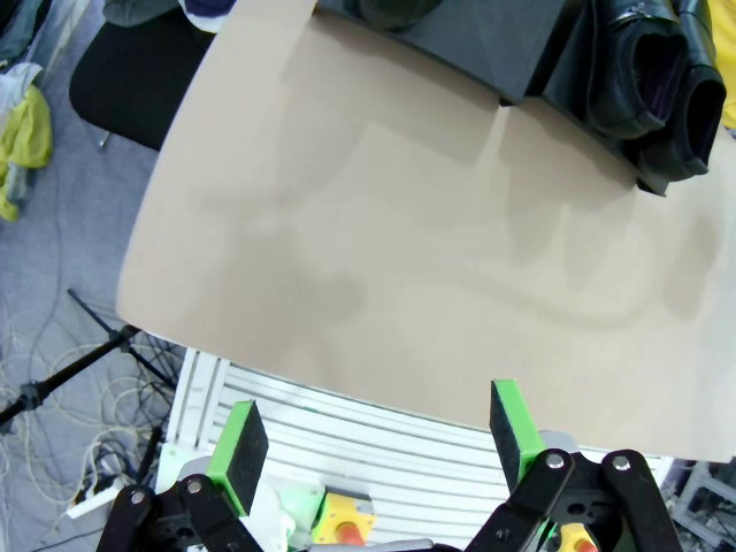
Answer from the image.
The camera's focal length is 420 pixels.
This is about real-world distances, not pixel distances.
the spot at pixel x=413, y=265 to the spot at pixel x=106, y=466 dist: 1.391 m.
straight-line distance the spot at pixel x=17, y=242 to the spot at pixel x=269, y=170: 1.326 m.
nearer of the spot at pixel x=17, y=242 and the spot at pixel x=413, y=265: The spot at pixel x=413, y=265.
the spot at pixel x=106, y=466 camera distance: 1.152 m.
sensor-to-spot at pixel x=269, y=170 distance: 0.378 m.
range to the spot at pixel x=597, y=408: 0.504 m.
the spot at pixel x=466, y=84 observed depth: 0.411 m.
